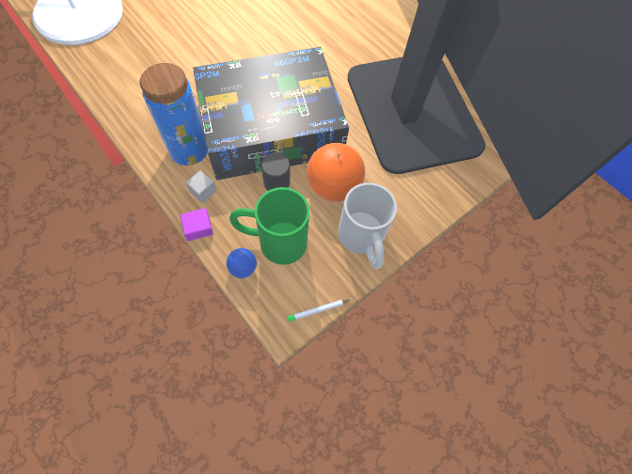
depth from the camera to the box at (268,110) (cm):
59.4
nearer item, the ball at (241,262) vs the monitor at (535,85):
monitor
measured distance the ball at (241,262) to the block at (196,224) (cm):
9.2
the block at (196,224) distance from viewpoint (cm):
56.7
